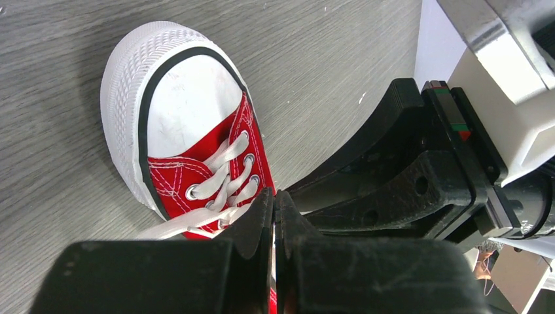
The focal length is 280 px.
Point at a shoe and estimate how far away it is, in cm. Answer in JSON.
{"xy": [184, 137], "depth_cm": 13.5}
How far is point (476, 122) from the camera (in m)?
0.121
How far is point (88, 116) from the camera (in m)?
0.139
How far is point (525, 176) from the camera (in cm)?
13.1
